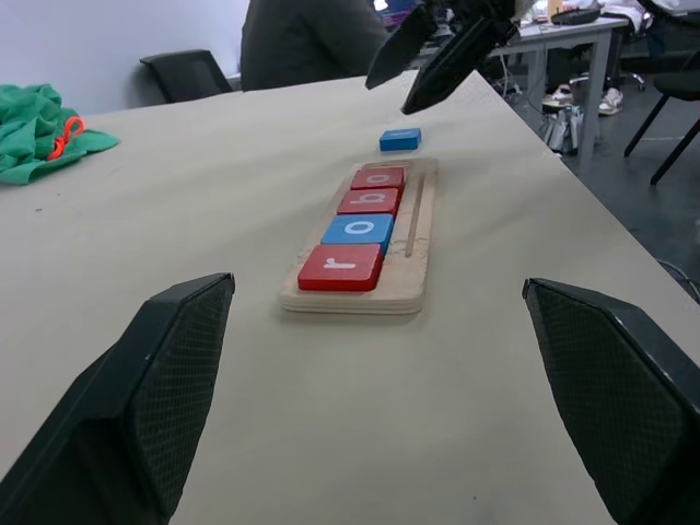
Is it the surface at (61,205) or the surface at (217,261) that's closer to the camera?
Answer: the surface at (217,261)
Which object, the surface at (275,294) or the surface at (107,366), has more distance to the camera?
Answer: the surface at (275,294)
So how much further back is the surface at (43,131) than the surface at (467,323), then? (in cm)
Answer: ~30.5 centimetres
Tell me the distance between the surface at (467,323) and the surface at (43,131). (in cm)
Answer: ~51.6 centimetres
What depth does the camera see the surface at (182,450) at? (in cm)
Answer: ~7.2 centimetres
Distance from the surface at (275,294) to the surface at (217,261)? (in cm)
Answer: ~5.2 centimetres
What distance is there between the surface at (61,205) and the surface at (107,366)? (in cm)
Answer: ~35.2 centimetres
